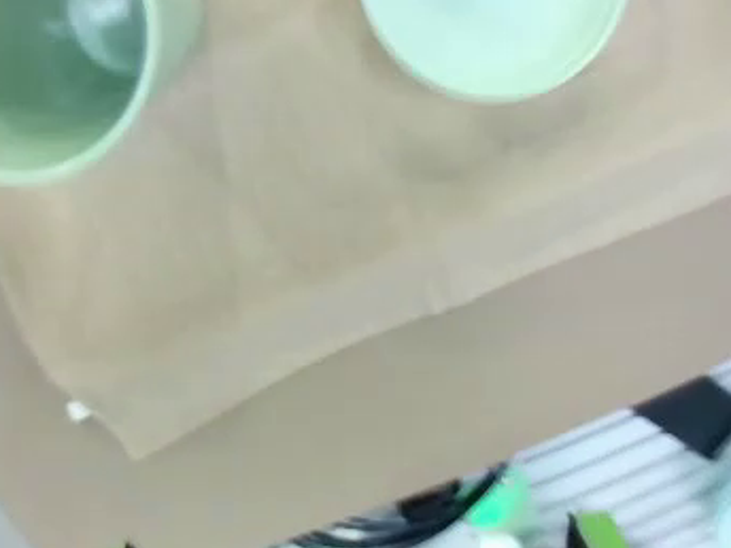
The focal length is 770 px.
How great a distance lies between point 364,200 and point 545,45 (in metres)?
0.114

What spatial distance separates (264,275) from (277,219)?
28 mm

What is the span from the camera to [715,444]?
0.624 m

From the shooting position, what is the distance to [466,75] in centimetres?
31.2

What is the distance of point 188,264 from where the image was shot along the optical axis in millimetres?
375

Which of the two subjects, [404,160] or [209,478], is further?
[209,478]

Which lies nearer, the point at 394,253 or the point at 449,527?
the point at 394,253

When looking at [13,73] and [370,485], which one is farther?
[370,485]

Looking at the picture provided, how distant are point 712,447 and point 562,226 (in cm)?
35.1

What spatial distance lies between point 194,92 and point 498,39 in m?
0.143

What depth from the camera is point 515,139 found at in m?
0.365

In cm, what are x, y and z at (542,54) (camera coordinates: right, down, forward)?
(7.6, -9.3, 31.3)

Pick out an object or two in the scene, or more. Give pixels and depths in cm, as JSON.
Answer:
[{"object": "mint tumbler", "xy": [22, 18], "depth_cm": 28.5}]

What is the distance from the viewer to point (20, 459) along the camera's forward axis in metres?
0.432

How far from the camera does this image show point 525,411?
0.441m

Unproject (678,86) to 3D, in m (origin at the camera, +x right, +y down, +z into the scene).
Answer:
(0.155, -0.092, 0.352)

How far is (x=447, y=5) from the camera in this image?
1.042 feet

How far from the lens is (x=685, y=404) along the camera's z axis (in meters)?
0.604
